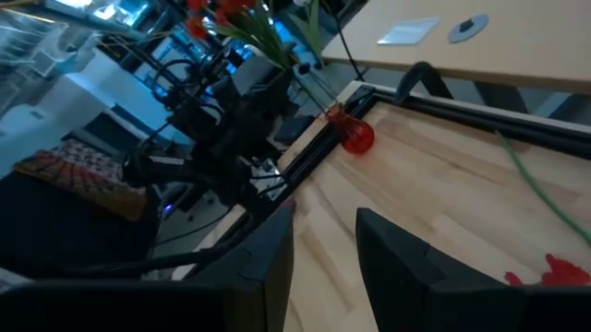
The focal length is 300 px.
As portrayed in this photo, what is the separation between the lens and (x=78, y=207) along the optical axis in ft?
10.10

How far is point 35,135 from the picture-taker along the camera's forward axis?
4109mm

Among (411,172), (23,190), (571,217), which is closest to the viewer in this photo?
(571,217)

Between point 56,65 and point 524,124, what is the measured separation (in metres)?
5.40

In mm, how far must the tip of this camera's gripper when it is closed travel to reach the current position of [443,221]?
334

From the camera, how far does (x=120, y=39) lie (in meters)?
4.36

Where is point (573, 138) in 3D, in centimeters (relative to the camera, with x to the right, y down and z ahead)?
(30.4, -3.2, 32.8)

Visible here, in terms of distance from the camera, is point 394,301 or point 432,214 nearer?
point 394,301

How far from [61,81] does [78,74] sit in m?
0.23

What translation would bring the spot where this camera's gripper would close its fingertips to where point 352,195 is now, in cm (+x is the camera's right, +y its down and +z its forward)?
(8.7, 3.0, 43.4)

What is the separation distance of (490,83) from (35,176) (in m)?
3.93

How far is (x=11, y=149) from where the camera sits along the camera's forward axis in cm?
388.8

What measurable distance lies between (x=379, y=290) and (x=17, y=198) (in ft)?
11.99

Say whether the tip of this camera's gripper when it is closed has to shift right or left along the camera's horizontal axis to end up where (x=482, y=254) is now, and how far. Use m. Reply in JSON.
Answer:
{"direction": "right", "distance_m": 0.193}

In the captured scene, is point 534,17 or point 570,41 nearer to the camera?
point 570,41

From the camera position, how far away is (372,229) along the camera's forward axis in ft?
0.29

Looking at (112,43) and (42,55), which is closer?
(42,55)

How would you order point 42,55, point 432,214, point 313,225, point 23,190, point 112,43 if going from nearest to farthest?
point 432,214, point 313,225, point 23,190, point 42,55, point 112,43

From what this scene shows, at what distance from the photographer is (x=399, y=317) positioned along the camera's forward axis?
7.2 centimetres

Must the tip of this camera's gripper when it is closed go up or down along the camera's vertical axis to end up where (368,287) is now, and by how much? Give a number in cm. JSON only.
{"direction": "down", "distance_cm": 1.8}

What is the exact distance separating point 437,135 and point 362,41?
564 millimetres

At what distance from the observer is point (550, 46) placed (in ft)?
1.40

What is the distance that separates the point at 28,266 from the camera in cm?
57.0

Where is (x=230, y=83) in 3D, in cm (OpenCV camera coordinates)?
(-11.6, -14.6, 51.9)

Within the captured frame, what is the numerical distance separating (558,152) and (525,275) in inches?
6.01

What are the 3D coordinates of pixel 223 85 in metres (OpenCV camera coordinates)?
(-0.125, -0.140, 0.509)

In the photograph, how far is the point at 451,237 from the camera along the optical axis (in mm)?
367
